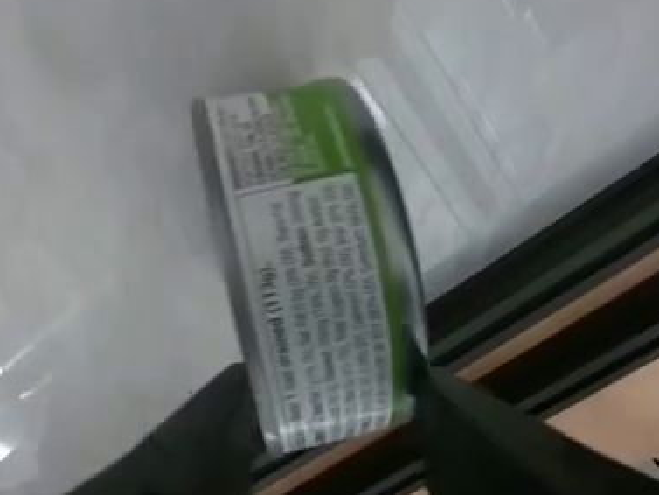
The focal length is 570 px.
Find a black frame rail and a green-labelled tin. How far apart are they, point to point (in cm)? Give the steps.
Black frame rail: at (591, 273), depth ~ 19.0 cm
Green-labelled tin: at (317, 273), depth ~ 9.9 cm
Offset across the image ~ 9.9 cm
Depth offset = 19.0 - 9.9 = 9.1 cm
Total distance = sqrt(offset across the image**2 + depth offset**2) = sqrt(9.9**2 + 9.1**2) = 13.4 cm
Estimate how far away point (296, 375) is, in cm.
10.0
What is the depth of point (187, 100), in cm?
15.6
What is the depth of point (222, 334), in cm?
20.9
